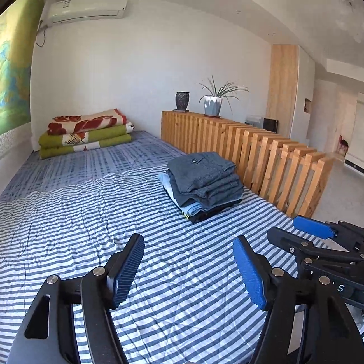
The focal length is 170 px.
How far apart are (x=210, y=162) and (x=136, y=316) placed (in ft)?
2.21

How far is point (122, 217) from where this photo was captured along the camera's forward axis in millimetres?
637

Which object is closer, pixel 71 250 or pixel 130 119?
pixel 71 250

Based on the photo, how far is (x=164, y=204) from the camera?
28.75 inches

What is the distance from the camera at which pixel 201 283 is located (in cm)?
41.4

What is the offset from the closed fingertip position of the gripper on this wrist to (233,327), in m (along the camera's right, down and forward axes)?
(0.116, 0.306, 0.162)

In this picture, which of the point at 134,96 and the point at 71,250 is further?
the point at 134,96

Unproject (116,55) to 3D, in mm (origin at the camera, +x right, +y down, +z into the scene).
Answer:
(-753, -1445, 1476)

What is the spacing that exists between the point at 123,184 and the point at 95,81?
1469mm

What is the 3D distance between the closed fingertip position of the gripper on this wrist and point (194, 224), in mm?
518

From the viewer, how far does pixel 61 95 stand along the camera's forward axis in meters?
1.38

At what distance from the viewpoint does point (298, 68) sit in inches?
88.63

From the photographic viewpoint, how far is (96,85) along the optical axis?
1.54 m

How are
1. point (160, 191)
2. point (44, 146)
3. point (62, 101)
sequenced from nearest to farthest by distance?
point (160, 191) → point (44, 146) → point (62, 101)

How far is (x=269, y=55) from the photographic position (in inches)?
98.62

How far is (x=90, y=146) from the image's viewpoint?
1.40 m

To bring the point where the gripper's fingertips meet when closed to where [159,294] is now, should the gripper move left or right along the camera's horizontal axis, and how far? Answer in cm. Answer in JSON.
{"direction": "left", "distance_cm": 6.6}

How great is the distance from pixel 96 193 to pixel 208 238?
0.57 m

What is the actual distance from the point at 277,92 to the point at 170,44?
2378 millimetres

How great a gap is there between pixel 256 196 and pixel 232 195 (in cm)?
23.0

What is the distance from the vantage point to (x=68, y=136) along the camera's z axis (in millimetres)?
1269

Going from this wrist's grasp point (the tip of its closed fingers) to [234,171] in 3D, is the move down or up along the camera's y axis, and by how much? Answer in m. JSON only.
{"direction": "up", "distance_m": 0.086}

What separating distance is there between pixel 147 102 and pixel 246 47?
209.8 centimetres

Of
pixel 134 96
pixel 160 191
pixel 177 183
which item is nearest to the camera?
pixel 177 183

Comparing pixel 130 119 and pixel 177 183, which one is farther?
pixel 130 119

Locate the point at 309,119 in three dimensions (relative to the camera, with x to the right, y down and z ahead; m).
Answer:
(3.016, -1.552, 3.108)

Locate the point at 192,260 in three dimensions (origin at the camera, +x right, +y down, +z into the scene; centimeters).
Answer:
(3.2, 23.8, 48.6)
